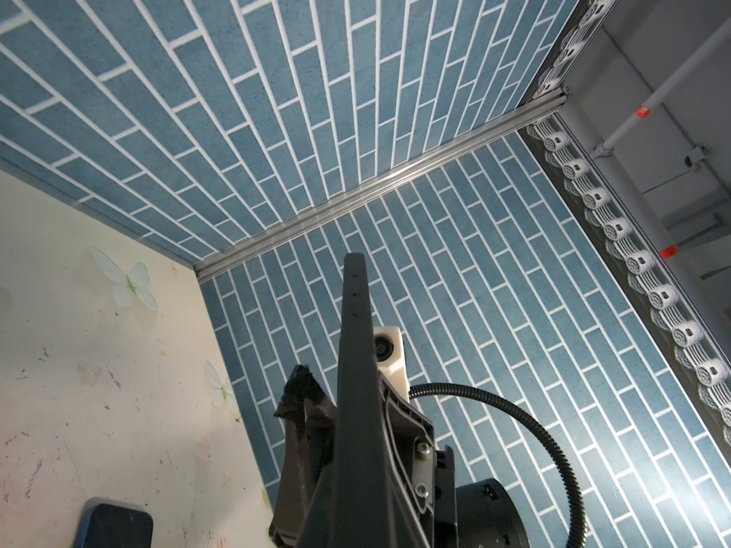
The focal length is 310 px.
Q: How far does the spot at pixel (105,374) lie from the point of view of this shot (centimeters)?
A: 32.5 centimeters
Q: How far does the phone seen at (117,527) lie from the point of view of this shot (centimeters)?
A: 25.3 centimeters
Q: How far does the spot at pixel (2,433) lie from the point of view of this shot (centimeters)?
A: 21.3 centimeters
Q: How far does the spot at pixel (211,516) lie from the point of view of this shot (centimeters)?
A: 38.4 centimeters
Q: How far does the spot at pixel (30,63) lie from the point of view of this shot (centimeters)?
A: 29.1 centimeters
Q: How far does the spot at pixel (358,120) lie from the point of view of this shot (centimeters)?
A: 56.1 centimeters
